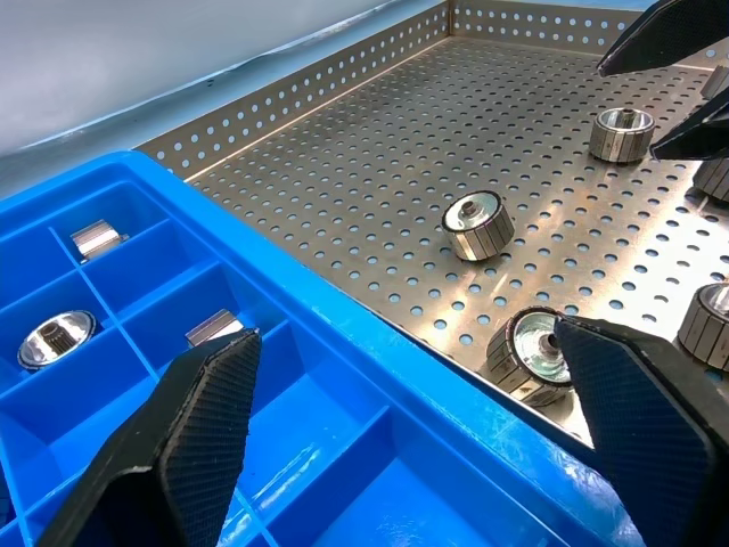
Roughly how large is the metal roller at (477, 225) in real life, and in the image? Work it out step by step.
True size ~ 3.9 cm
Opposite edges: (464, 197), (492, 255)
Size in the image = sqrt((492 - 464)**2 + (255 - 197)**2) = 64 px
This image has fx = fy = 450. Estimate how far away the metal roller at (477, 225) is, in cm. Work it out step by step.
Depth = focal length * true size / size in the image = 450 * 3.9 / 64 = 27.4 cm
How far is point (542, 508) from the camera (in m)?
0.099
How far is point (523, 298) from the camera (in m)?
0.235
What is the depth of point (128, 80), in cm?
47.5
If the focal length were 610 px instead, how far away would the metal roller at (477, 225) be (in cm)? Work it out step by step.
Depth = focal length * true size / size in the image = 610 * 3.9 / 64 = 37.2 cm
